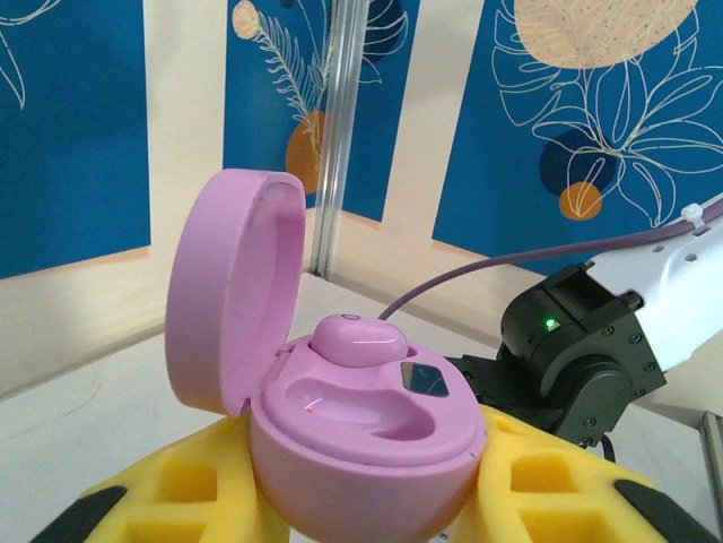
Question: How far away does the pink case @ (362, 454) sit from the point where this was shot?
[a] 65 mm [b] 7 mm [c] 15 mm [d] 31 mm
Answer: [a]

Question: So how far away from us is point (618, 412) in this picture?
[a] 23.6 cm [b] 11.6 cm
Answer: [a]

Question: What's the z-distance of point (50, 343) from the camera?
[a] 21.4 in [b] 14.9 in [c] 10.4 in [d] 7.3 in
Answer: [a]

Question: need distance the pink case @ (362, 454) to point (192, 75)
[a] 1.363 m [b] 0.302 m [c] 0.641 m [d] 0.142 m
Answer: [c]

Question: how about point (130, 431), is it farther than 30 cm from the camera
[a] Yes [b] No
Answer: [a]

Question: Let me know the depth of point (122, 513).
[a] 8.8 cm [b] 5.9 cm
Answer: [b]

